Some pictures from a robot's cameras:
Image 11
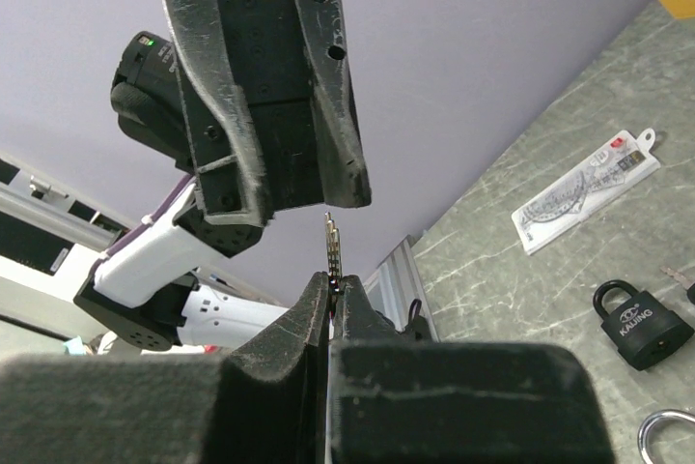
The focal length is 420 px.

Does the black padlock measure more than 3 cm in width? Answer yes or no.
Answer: Yes
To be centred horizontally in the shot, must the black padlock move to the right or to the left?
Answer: Left
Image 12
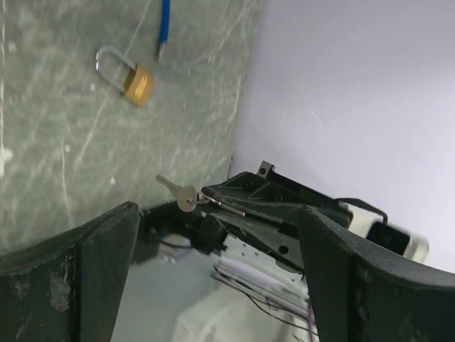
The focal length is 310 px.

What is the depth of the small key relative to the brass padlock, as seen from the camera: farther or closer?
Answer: Closer
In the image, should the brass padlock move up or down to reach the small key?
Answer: Down
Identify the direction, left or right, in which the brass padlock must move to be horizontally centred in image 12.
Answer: Right
